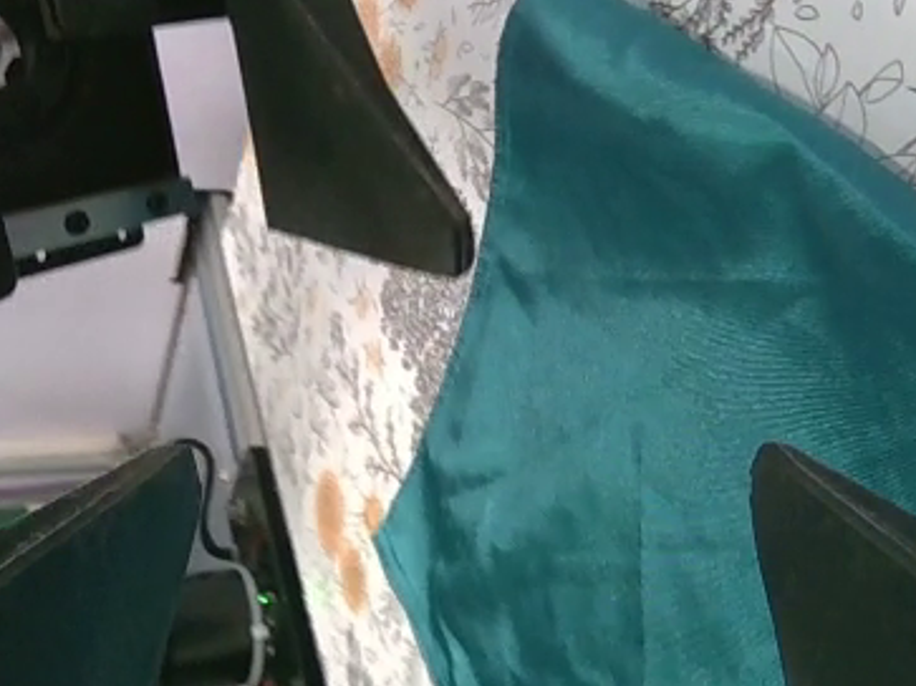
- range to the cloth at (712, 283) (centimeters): 23.5
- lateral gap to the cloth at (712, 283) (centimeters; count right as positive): 5.6
